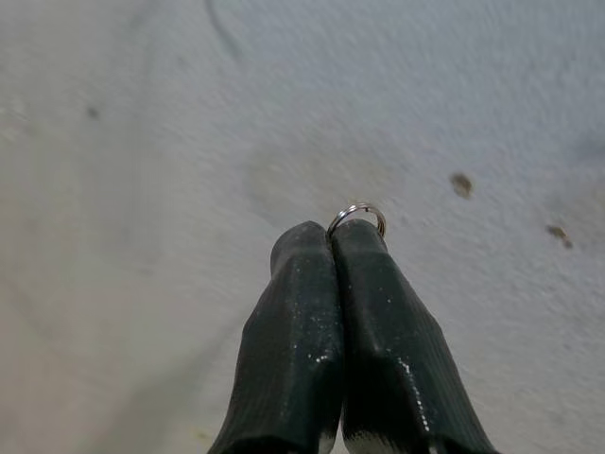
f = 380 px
> Depth to pixel (480, 306), please. A rough figure will do. Tell me briefly.
About 6 inches.
> Please give distance of pixel (480, 306) from pixel (352, 288). A rough figure will do. Tell me briefly.
roughly 4 inches
> Does pixel (251, 125) appear closer to the camera than pixel (164, 106) in this picture?
yes
> Which one is less deep in the scene, pixel (462, 295) or pixel (352, 288)? Tell me briefly.
Pixel (352, 288).
> Pixel (478, 58) closer than 10 inches to the lens?
yes
> Tell me the distance from the viewpoint to pixel (254, 128). A rough figure will do. Tell me briefly.
Maybe 7 inches.
> Distance between pixel (462, 295) and pixel (254, 128) please
A rough figure will do. Tell me briefly.
roughly 5 inches
